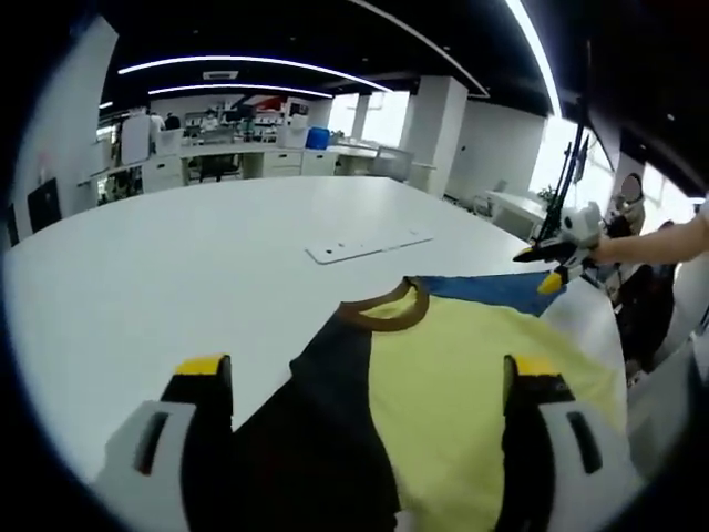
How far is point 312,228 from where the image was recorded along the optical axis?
1.520 ft

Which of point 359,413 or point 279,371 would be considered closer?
point 359,413

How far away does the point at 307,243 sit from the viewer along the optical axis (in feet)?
1.33

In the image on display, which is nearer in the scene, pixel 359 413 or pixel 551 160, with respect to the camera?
pixel 359 413

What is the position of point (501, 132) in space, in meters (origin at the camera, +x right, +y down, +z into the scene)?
(2.864, -2.686, 3.748)

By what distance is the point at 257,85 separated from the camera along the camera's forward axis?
4.56 m

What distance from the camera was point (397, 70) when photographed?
147.56 inches

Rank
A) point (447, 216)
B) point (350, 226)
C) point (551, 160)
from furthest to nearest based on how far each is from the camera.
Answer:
point (551, 160) > point (447, 216) > point (350, 226)

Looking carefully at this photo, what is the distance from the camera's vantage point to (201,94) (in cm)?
396.6

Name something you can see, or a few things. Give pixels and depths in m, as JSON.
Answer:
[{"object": "brown collar", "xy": [391, 316], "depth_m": 0.273}, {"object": "flat white template", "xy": [367, 247], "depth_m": 0.429}, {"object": "T-shirt", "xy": [465, 365], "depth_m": 0.222}, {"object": "blue sleeve", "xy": [494, 290], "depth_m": 0.370}, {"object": "white table", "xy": [188, 254], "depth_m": 0.304}]

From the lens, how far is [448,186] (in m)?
5.00

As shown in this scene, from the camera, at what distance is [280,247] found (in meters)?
0.38

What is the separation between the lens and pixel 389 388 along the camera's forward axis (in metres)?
0.19

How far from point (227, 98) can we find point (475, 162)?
6.73 metres

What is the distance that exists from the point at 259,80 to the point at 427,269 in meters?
7.02

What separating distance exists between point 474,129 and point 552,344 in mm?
5364

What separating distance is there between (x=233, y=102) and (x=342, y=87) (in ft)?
10.76

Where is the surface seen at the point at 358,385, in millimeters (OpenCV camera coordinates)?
(-6, 111, 187)
